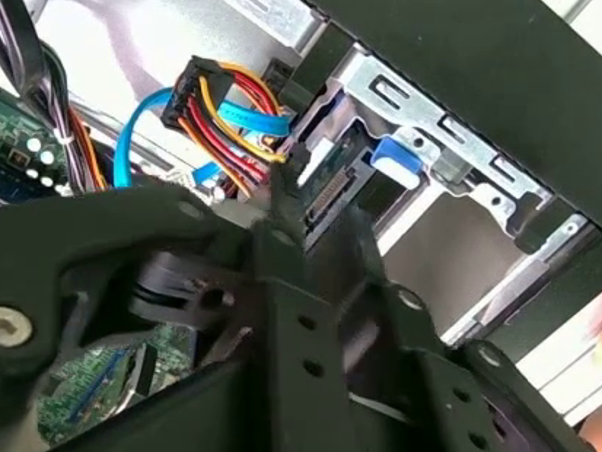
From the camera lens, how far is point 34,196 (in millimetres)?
331

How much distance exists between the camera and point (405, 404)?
0.321ft

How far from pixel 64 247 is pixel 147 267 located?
0.072 feet

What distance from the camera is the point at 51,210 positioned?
0.090 metres

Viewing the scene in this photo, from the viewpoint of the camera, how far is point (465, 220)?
28.1 cm

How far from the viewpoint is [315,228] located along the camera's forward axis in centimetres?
20.8

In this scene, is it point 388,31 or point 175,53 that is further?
point 175,53

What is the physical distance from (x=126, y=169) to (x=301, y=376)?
0.108 meters

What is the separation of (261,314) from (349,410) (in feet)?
0.072

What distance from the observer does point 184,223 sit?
107mm

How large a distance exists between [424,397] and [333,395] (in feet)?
0.073

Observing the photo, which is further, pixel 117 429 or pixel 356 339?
pixel 356 339

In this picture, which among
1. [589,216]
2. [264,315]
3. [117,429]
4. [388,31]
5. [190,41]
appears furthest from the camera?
[190,41]

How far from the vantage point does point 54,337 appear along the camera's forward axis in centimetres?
6.8

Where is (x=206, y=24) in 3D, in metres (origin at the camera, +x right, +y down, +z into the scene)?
(-0.053, -0.111, 0.320)

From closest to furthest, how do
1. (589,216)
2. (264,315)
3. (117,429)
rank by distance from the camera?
(117,429), (264,315), (589,216)

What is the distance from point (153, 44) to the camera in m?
0.324

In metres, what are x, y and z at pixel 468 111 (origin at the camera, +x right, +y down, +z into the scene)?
(0.048, -0.033, 0.170)

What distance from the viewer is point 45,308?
0.071 m

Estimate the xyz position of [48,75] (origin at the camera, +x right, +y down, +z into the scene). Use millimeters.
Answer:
(-112, -67, 253)

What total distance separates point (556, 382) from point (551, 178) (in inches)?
13.37

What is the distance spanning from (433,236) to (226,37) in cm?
15.7
